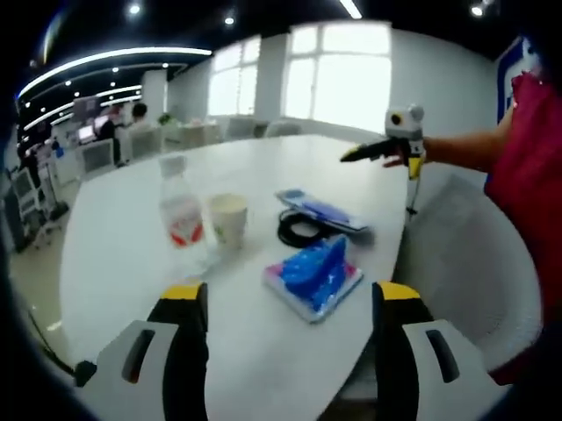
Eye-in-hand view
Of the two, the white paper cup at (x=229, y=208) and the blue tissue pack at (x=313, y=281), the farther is the white paper cup.
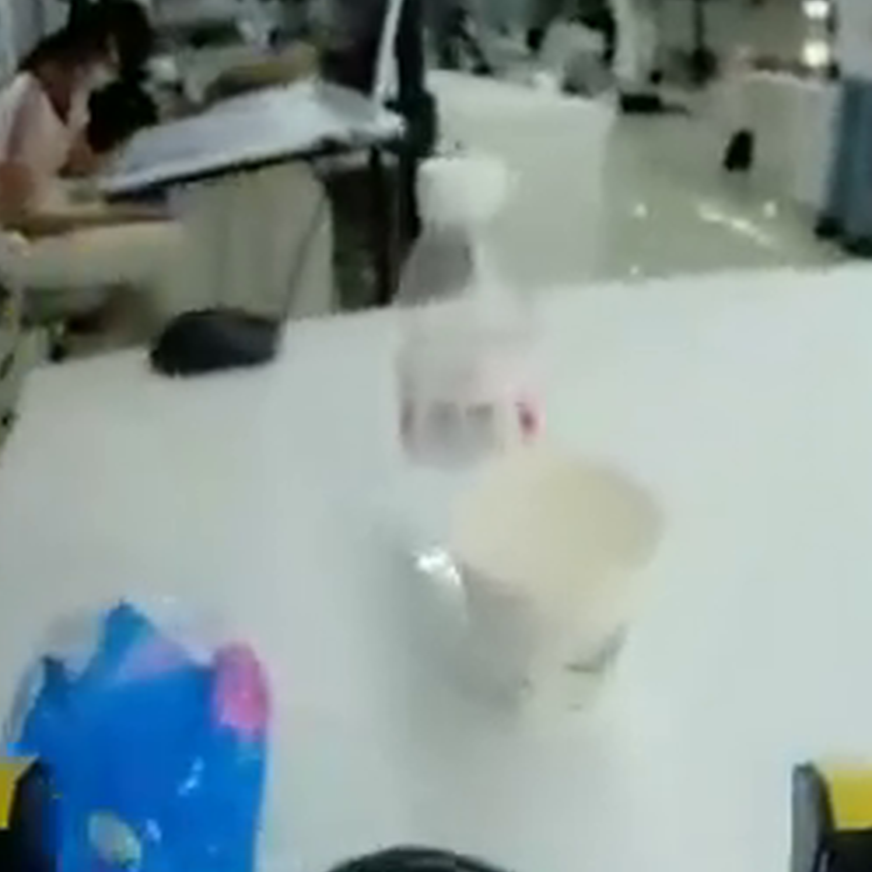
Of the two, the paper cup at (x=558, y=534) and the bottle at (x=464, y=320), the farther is the bottle.
